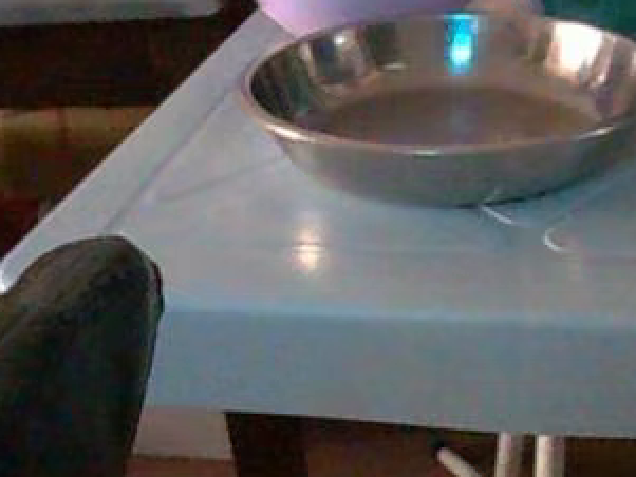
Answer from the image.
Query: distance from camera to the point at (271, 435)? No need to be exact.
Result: 35 inches
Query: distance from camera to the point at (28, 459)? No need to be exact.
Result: 3 inches
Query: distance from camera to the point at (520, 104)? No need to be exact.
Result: 14 inches
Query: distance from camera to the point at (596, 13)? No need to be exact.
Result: 17 inches
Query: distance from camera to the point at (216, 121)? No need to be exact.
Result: 15 inches
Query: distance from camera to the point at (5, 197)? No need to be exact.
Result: 53 inches
